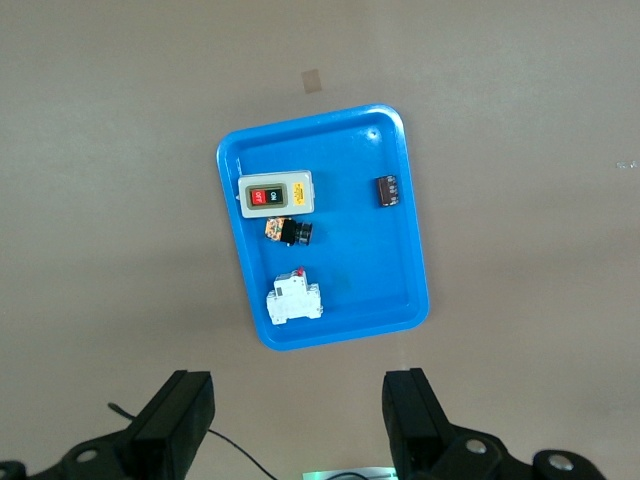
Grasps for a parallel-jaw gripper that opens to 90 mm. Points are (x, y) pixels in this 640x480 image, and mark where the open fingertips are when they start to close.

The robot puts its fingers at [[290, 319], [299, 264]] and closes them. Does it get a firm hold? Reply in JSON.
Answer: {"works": true}

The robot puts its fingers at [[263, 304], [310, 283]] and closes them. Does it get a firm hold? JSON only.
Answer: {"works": false, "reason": "blocked"}

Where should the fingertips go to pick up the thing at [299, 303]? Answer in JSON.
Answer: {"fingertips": [[268, 286], [325, 299]]}

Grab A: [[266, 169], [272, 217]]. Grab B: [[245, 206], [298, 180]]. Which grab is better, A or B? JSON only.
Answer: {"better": "A", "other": "finger_hits_object"}

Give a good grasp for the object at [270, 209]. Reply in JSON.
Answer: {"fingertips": [[276, 165], [281, 220]]}

